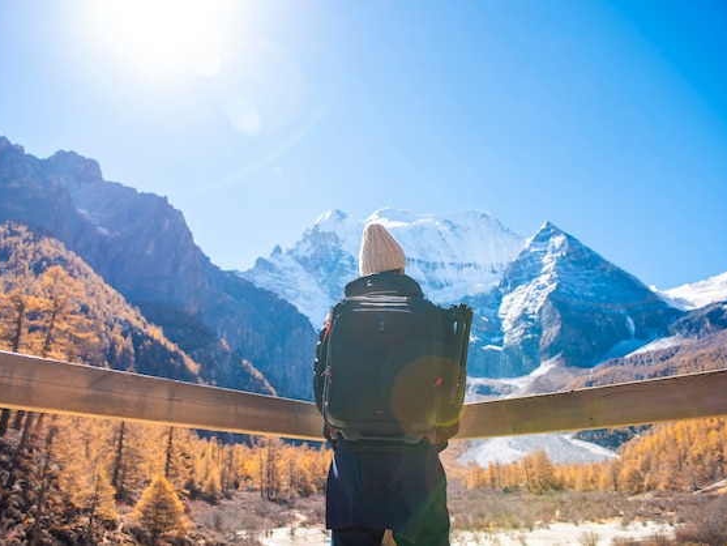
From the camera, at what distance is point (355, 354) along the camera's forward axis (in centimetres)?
178

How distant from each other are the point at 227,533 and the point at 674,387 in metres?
36.5

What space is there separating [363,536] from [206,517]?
41.4m

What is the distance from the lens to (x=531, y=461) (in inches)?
2803

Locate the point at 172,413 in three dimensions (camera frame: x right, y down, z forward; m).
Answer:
(-0.92, 0.68, 2.46)

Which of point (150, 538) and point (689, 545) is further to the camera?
point (150, 538)

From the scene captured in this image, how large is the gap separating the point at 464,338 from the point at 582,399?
113cm

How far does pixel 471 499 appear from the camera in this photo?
5026 cm

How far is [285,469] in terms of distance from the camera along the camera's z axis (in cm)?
6355

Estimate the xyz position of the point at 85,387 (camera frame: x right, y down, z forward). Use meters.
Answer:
(-1.21, 0.50, 2.20)

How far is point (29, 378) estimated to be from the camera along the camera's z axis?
2.07m

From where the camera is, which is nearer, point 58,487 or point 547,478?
point 58,487

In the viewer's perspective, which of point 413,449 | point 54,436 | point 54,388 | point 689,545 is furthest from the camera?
point 54,436

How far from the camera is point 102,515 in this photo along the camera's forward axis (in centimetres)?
2374

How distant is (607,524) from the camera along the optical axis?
10.2 meters

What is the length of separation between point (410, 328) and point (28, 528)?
81.3 feet

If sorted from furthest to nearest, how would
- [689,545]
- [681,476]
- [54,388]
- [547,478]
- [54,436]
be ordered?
[547,478] → [681,476] → [54,436] → [689,545] → [54,388]

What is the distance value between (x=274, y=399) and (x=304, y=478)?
67.4m

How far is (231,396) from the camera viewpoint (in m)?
2.73

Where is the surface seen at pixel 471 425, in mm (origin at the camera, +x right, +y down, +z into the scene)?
(634, 894, 3012)

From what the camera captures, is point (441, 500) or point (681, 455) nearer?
point (441, 500)

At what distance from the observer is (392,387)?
1715 millimetres

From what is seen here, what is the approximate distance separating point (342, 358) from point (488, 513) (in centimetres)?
2689
